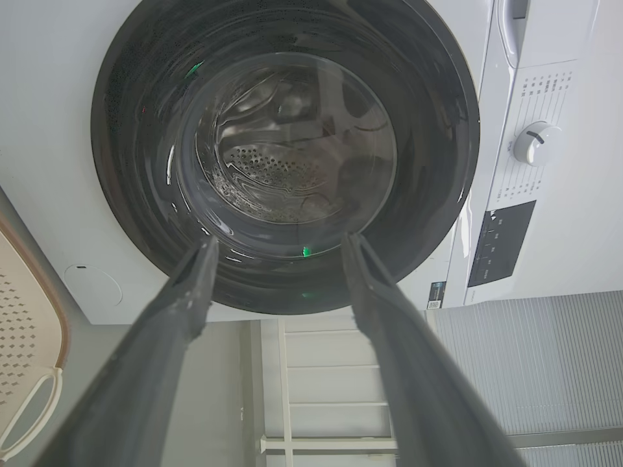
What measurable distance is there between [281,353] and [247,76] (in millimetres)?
1907

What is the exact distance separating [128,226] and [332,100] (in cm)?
34.4

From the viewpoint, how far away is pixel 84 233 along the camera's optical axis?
505mm

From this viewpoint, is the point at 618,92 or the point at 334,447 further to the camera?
the point at 334,447

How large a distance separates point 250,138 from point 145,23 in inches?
7.59

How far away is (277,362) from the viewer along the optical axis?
6.726 feet

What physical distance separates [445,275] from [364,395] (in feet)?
5.329

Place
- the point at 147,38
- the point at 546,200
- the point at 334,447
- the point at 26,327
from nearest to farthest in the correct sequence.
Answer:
the point at 147,38, the point at 26,327, the point at 546,200, the point at 334,447

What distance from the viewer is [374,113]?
0.431 m

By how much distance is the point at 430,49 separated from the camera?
0.344 metres

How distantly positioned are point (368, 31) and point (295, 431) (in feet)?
7.010

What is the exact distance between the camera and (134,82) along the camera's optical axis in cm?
35.4

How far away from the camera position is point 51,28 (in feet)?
1.117

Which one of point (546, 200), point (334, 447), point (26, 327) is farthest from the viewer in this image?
point (334, 447)

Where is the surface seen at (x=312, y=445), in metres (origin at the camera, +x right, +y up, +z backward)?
(0.001, -1.248, -1.890)

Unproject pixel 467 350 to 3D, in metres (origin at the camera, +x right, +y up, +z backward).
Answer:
(0.870, -0.660, -1.872)

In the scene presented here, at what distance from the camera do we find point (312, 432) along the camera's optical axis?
75.64 inches

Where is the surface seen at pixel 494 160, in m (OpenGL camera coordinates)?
(0.252, 0.101, -0.458)

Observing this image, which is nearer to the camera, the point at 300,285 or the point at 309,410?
the point at 300,285

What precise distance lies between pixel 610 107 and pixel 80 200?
2.561 feet

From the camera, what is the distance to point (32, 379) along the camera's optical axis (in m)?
0.392

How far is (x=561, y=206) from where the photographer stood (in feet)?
1.741

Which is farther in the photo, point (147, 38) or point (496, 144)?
point (496, 144)
